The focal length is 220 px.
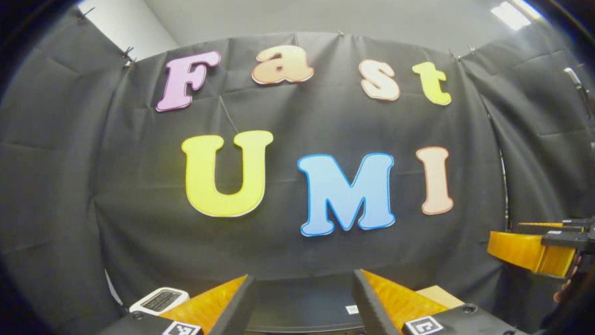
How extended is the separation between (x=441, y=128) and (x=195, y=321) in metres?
1.09

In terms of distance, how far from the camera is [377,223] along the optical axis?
2.448 feet

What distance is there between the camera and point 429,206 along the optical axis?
2.493 ft

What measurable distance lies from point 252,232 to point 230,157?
32.1cm

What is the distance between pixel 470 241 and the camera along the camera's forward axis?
2.414ft

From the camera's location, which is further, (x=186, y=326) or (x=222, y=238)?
(x=222, y=238)

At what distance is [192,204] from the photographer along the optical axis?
709mm

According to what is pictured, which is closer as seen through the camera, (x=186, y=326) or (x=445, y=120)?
(x=186, y=326)

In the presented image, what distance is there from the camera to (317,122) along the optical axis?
772 mm

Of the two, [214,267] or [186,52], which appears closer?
[214,267]

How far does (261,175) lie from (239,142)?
0.530 feet

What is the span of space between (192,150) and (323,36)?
31.93 inches

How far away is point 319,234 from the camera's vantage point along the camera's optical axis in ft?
2.40

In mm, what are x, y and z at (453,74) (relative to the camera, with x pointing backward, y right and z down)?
(-854, 878, -628)

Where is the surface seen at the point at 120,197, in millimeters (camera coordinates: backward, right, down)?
(-685, -786, 131)

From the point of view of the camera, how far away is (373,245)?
731 millimetres

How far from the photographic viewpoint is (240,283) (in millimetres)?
123
